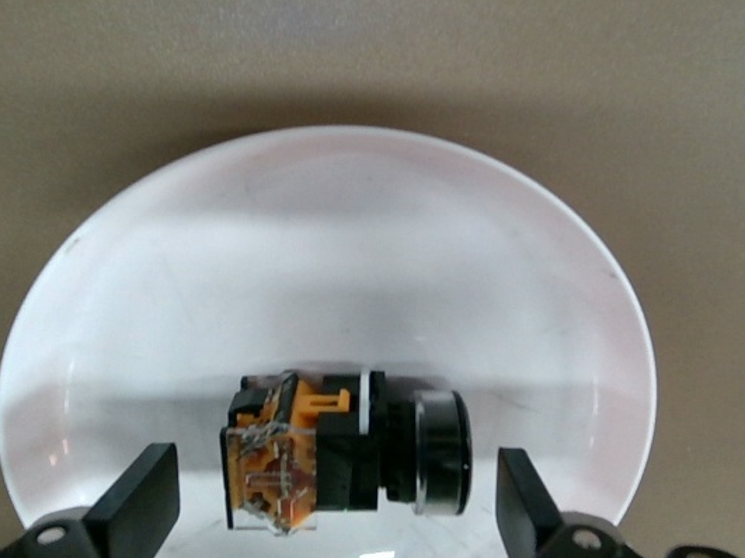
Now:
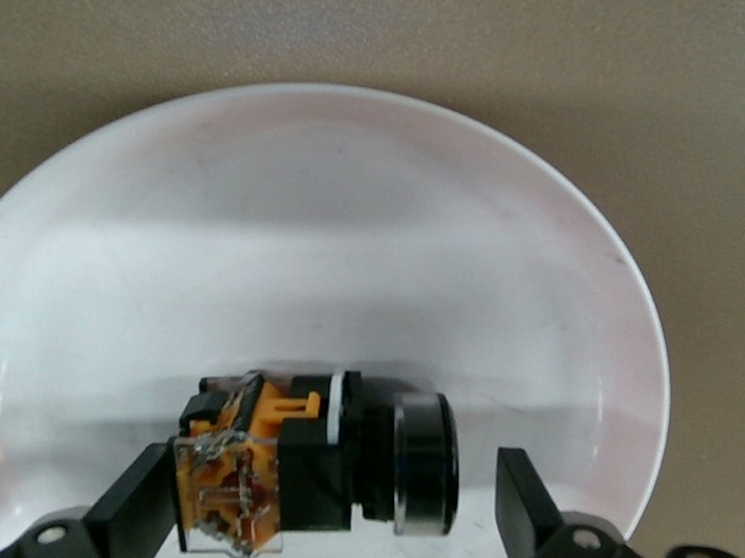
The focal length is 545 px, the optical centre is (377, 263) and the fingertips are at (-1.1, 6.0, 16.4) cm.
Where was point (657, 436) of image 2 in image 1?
[645, 430]
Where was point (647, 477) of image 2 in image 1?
[637, 466]
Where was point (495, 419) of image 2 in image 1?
[502, 414]
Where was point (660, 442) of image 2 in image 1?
[648, 435]
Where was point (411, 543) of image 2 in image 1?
[428, 523]
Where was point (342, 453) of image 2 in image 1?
[371, 442]
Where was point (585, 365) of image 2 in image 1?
[582, 366]
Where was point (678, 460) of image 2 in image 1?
[665, 452]
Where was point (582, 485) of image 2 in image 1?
[580, 473]
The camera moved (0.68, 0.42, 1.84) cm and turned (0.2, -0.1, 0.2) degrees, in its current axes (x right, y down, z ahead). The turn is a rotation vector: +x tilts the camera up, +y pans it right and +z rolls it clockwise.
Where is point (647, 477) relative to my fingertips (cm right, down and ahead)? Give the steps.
Match in image 1: (637, 466)
Lens distortion: small, but the point shifts too little to triangulate reliably
Depth ~ 14.8 cm
Right of the camera = (x - centre x) * depth / focal length = (647 - 377) * 14.8 / 545 = 7.3 cm
Down from the camera = (y - centre y) * depth / focal length = (477 - 263) * 14.8 / 545 = 5.8 cm
From the fingertips = (right, down, depth) - fingertips = (7.3, 5.8, 14.8) - (-1.1, 6.0, 16.4) = (8.4, -0.2, -1.6) cm
Is that point where the fingertips would close? no
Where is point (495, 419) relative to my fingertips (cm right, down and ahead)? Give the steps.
Match in image 1: (502, 414)
Lens distortion: small
Corrected for the turn = (502, 414) rotated by (-0.2, 0.1, -0.2) degrees = (504, 416)
Disparity in x = 504 - 495 = 9 px, too small to triangulate
Depth ~ 15.9 cm
Right of the camera = (x - centre x) * depth / focal length = (495 - 377) * 15.9 / 545 = 3.4 cm
Down from the camera = (y - centre y) * depth / focal length = (419 - 263) * 15.9 / 545 = 4.6 cm
From the fingertips = (right, down, depth) - fingertips = (3.4, 4.6, 15.9) - (-1.1, 6.0, 16.4) = (4.5, -1.4, -0.5) cm
Is that point where the fingertips would close? maybe
